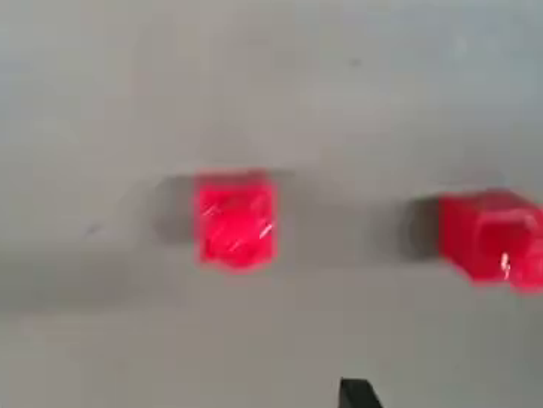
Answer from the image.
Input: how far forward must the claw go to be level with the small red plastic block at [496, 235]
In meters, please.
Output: 0.097 meters
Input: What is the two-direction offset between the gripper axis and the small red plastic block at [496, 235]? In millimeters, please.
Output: right 133 millimeters, up 23 millimeters
